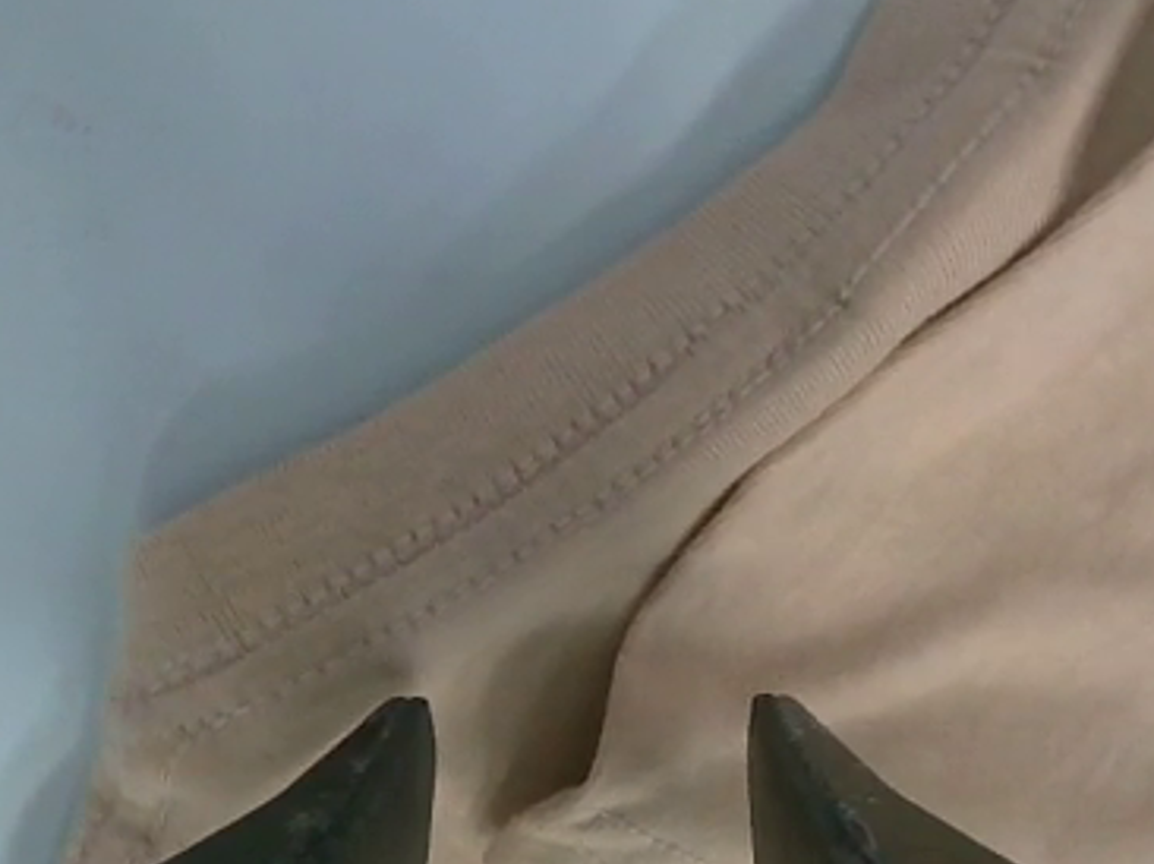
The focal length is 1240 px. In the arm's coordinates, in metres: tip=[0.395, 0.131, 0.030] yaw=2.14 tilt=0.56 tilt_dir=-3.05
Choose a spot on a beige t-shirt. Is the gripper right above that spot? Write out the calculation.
Beige t-shirt: at (1105, 424)
Spot straight below the gripper: (557, 681)
Error right in the picture ≈ 0.078 m
Error up in the picture ≈ 0.029 m
Picture right, in the arm's axes = (cos(yaw), sin(yaw)) = (cos(2.14), sin(2.14)) = (-0.539, 0.842)
Picture up, in the arm's axes = (-sin(yaw), cos(yaw)) = (-0.842, -0.539)
Move = error right * picture right + error up * picture up = 0.078 * (-0.539, 0.842) + 0.029 * (-0.842, -0.539) = (-0.066, 0.050) m
Target = tip + move = (0.395, 0.131) + (-0.066, 0.050) = (0.329, 0.181) m
Distance to move = sqrt((-0.066)^2 + 0.050^2) = 0.083 m
Lined up (within 0.02 m)? 0.083 >= 0.02, so no
